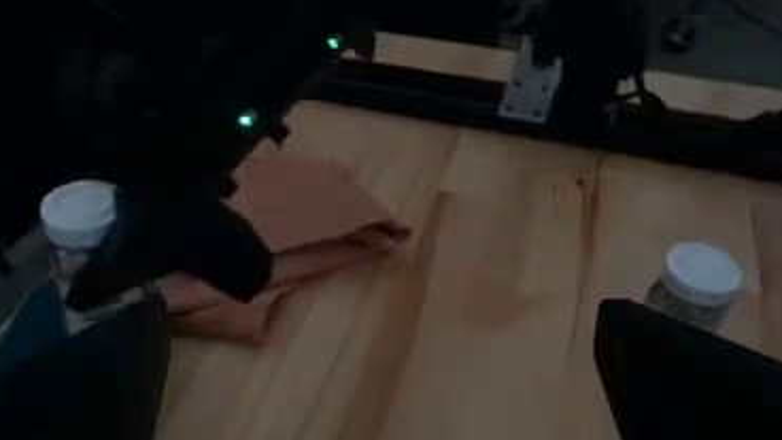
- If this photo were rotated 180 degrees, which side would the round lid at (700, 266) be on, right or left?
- Left.
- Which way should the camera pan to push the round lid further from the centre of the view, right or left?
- Left.
